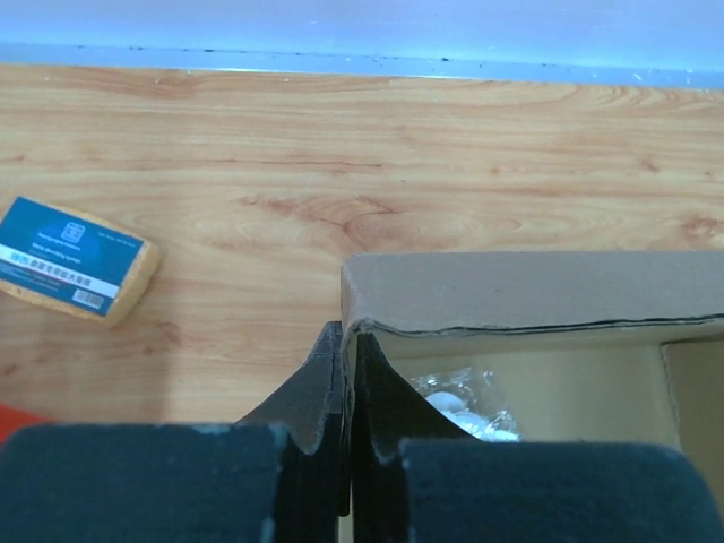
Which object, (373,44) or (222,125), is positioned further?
(373,44)

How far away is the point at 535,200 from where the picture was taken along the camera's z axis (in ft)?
1.410

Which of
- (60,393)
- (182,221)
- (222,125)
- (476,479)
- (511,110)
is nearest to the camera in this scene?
(476,479)

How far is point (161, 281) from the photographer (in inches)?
14.73

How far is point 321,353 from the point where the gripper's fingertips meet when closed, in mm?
34

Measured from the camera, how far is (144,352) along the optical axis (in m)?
0.356

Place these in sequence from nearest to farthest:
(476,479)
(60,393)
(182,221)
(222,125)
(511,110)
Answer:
(476,479) < (60,393) < (182,221) < (222,125) < (511,110)

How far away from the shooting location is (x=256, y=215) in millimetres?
399

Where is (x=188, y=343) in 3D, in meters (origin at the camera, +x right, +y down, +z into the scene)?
(-0.130, 0.054, 0.361)

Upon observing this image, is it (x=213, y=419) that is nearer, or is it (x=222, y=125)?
(x=213, y=419)

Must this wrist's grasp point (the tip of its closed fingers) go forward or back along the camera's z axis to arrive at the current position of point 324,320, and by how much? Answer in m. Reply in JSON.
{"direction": "forward", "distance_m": 0.228}

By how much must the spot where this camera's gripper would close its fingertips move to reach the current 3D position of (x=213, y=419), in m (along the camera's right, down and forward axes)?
(-0.102, 0.087, 0.197)

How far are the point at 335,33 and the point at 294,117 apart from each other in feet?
0.294

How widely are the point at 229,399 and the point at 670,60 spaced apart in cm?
52.4

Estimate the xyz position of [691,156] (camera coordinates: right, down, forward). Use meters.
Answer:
(0.309, -0.108, 0.461)

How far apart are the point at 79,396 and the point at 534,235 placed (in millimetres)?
377

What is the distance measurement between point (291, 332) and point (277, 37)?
27.3cm

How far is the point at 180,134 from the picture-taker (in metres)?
0.416

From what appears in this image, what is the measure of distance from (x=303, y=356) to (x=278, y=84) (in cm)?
24.7

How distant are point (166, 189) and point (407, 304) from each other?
337mm

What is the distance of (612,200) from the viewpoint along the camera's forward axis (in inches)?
17.22

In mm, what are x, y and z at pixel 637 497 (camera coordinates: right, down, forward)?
(18, 14, 31)

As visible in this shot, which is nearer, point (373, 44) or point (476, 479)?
point (476, 479)

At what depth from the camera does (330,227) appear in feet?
1.320

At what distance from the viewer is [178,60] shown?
17.27 inches

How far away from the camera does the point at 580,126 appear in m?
0.459

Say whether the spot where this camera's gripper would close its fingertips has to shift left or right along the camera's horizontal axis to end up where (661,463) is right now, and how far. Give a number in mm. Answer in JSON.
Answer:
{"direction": "right", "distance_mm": 24}
